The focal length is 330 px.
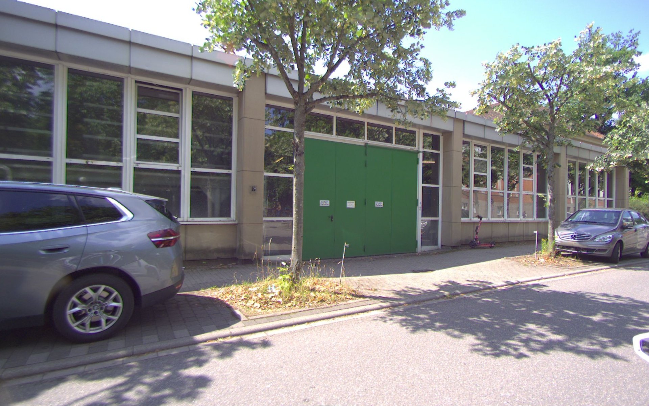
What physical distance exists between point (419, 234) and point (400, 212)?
4.19ft

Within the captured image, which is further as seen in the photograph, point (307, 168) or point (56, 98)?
point (307, 168)

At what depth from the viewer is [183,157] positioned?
25.6 ft

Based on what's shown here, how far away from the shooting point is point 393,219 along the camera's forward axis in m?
11.3

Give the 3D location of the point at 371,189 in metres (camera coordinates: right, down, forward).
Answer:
(1.44, -0.50, 10.74)

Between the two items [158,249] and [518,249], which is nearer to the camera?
[158,249]

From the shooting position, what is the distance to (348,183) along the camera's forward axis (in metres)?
10.3

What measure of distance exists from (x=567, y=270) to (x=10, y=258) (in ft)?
34.0

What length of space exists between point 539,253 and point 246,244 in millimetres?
8464

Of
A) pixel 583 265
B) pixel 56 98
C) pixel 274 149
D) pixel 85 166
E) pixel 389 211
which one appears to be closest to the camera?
pixel 56 98

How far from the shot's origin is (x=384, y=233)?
11.1 m

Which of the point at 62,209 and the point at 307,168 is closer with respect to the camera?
the point at 62,209

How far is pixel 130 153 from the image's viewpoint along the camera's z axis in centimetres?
731

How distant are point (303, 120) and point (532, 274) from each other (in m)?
5.97

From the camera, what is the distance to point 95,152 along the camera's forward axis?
23.7 feet

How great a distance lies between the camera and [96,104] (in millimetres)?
7373

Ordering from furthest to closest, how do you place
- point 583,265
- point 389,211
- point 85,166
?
point 389,211 > point 583,265 > point 85,166

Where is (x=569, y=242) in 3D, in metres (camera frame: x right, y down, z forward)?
(7.52, 1.11, 10.34)

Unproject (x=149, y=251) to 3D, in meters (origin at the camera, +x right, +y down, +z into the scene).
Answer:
(-2.09, 0.52, 3.93)

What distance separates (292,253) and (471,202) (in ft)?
34.1

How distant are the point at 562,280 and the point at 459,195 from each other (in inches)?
227

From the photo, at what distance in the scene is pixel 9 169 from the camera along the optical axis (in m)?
6.55

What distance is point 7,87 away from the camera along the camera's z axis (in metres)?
6.56
